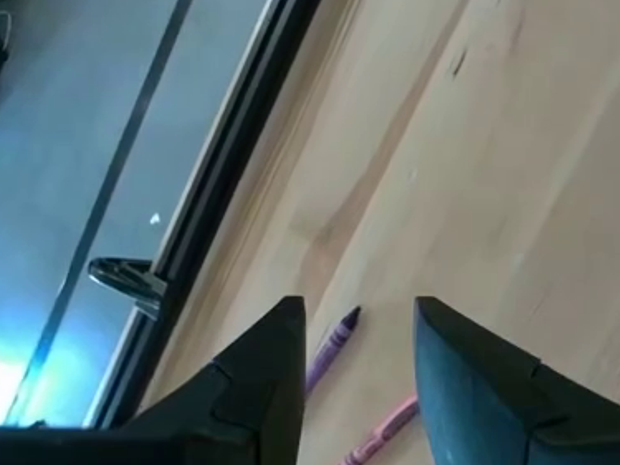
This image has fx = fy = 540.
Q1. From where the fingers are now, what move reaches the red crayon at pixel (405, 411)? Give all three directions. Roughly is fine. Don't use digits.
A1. three centimetres to the right / twelve centimetres down / thirteen centimetres forward

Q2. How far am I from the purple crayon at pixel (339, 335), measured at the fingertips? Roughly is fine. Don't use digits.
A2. nineteen centimetres

